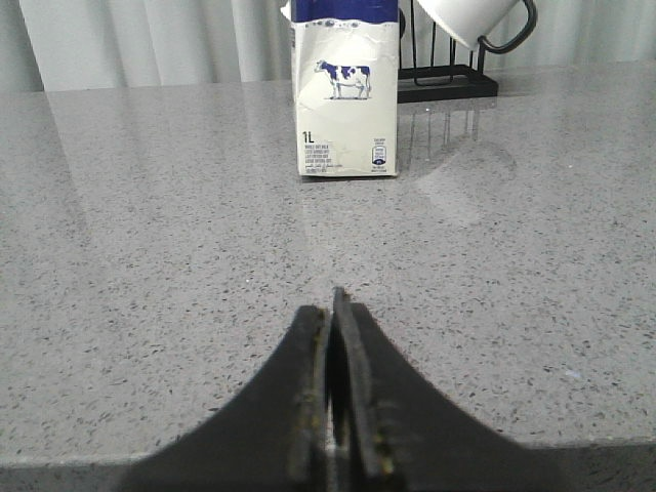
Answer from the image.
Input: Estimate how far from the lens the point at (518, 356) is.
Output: 20.7 centimetres
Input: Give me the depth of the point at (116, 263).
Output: 29.5 centimetres
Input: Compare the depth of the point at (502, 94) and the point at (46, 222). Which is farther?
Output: the point at (502, 94)
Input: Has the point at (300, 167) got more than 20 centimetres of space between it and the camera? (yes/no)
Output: yes
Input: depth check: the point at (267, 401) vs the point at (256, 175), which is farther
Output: the point at (256, 175)
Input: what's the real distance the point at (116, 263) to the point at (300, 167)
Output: 14.9 centimetres
